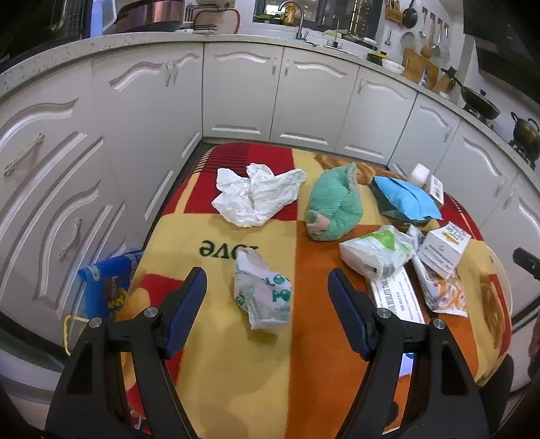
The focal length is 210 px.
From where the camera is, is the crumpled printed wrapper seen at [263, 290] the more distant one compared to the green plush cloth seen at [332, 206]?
no
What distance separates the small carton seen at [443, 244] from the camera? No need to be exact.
About 15 cm from the camera.
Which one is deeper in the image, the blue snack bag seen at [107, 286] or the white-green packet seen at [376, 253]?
The blue snack bag is more distant.
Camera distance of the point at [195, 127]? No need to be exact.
Somewhere near 111 cm.
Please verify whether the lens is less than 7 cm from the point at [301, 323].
no
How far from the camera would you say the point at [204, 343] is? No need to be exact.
Roughly 13 cm.
